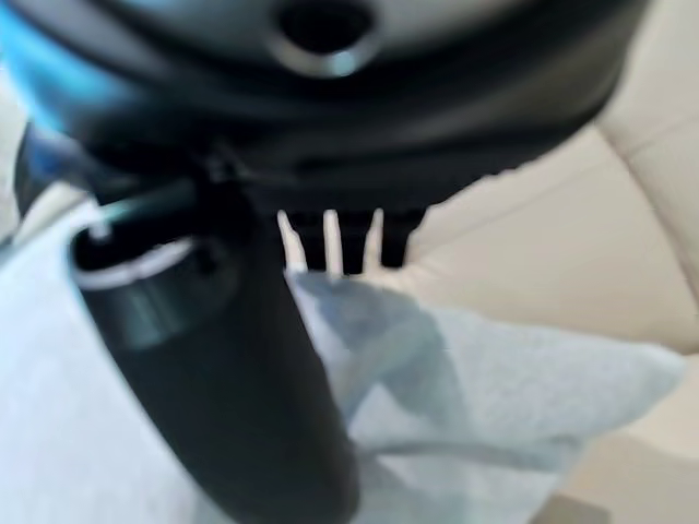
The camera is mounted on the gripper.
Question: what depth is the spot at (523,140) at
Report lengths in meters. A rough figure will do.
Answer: 0.06 m.

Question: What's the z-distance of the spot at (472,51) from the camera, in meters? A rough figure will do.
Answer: 0.05 m.

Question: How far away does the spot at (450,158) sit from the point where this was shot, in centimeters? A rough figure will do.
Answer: 6 cm.

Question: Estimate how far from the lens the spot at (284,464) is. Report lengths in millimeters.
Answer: 88 mm.

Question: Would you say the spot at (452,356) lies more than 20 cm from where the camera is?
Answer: No.

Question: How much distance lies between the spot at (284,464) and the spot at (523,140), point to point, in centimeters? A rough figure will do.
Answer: 9 cm.

